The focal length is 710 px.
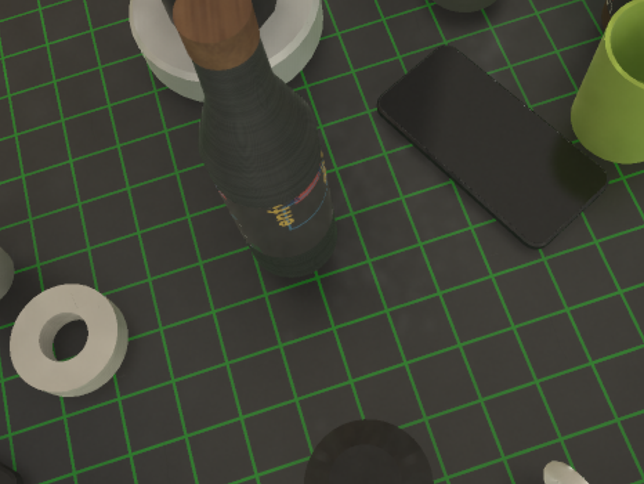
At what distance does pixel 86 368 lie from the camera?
1.443 feet

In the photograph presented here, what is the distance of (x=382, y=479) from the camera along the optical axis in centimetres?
28.7

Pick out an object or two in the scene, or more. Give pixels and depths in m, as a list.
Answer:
- phone (492,145): 0.480 m

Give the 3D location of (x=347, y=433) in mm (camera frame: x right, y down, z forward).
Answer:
(12, 89, 327)

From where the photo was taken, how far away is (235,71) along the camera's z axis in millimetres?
278

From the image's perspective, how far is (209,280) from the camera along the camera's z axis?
473mm

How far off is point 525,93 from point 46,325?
0.363 m

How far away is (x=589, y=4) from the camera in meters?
0.523

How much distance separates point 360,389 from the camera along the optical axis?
0.438 m

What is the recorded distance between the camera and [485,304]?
45.0 centimetres

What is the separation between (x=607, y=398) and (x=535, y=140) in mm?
175

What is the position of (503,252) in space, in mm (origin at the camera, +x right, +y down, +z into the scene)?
(119, 7, 461)

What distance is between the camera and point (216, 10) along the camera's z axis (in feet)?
0.866
